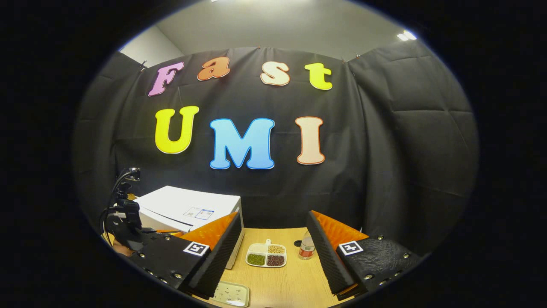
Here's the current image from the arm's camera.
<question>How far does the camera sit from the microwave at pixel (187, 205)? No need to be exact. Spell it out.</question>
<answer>thirty-eight centimetres</answer>
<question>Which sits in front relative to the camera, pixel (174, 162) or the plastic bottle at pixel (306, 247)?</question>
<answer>the plastic bottle at pixel (306, 247)</answer>
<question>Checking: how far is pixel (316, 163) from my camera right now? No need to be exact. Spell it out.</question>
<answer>seventy-two centimetres</answer>
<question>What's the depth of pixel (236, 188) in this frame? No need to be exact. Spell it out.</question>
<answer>seventy centimetres</answer>
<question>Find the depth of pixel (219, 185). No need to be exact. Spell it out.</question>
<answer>sixty-nine centimetres</answer>
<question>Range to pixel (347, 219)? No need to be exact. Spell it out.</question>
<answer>sixty-eight centimetres</answer>
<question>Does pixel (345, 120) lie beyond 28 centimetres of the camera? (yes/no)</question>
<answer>yes</answer>
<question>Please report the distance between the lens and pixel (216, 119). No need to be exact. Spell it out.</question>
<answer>sixty-eight centimetres</answer>
